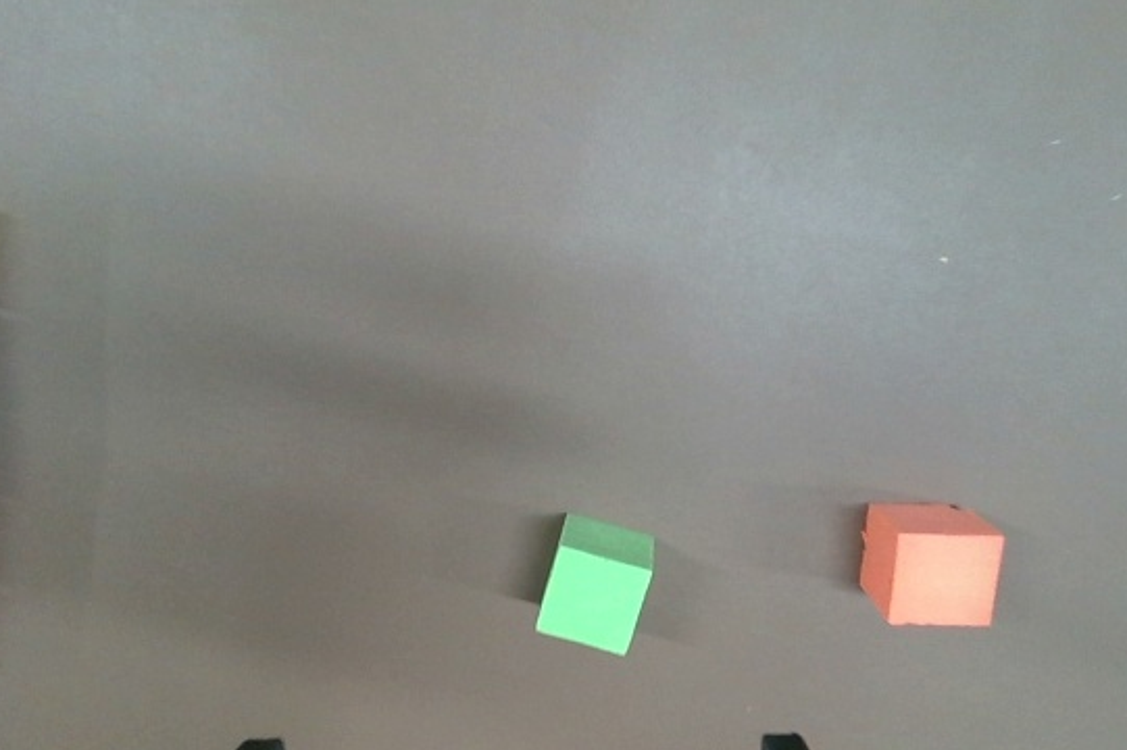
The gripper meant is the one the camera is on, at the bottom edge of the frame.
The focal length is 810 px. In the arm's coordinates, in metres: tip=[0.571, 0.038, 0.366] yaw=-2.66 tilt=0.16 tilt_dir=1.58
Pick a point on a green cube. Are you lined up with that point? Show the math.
Green cube: at (600, 576)
Where the gripper would land: (598, 399)
Offset right in the image ≈ 0.003 m
Offset up in the image ≈ -0.098 m
Image right, in the arm's axes = (cos(yaw), sin(yaw)) = (cos(-2.66), sin(-2.66)) = (-0.886, -0.463)
Image up, in the arm's axes = (-sin(yaw), cos(yaw)) = (0.463, -0.886)
Move = offset right × image right + offset up × image up = 0.003 × (-0.886, -0.463) + (-0.098) × (0.463, -0.886) = (-0.048, 0.085) m
Target = tip + move = (0.571, 0.038) + (-0.048, 0.085) = (0.523, 0.123) m
Distance to move = √((-0.048)² + 0.085²) = 0.098 m
Lined up (within 0.02 m)? 0.098 ≥ 0.02, so no
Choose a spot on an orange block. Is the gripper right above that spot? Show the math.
Orange block: at (934, 555)
Where the gripper would land: (598, 399)
Offset right in the image ≈ 0.199 m
Offset up in the image ≈ -0.083 m
Image right, in the arm's axes = (cos(yaw), sin(yaw)) = (cos(-2.66), sin(-2.66)) = (-0.886, -0.463)
Image up, in the arm's axes = (-sin(yaw), cos(yaw)) = (0.463, -0.886)
Move = offset right × image right + offset up × image up = 0.199 × (-0.886, -0.463) + (-0.083) × (0.463, -0.886) = (-0.215, -0.019) m
Target = tip + move = (0.571, 0.038) + (-0.215, -0.019) = (0.356, 0.019) m
Distance to move = √((-0.215)² + (-0.019)²) = 0.216 m
Lined up (within 0.02 m)? 0.216 ≥ 0.02, so no
